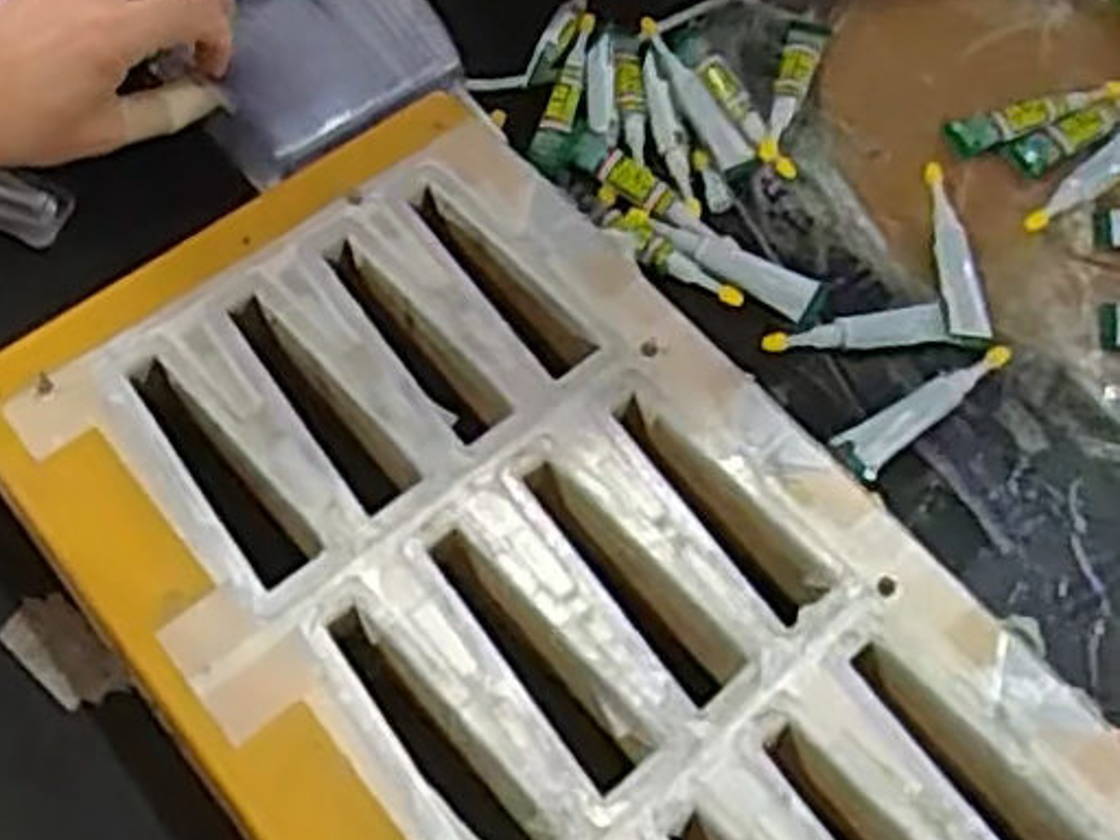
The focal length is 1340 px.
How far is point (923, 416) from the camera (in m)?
0.515
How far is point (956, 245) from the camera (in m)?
0.553
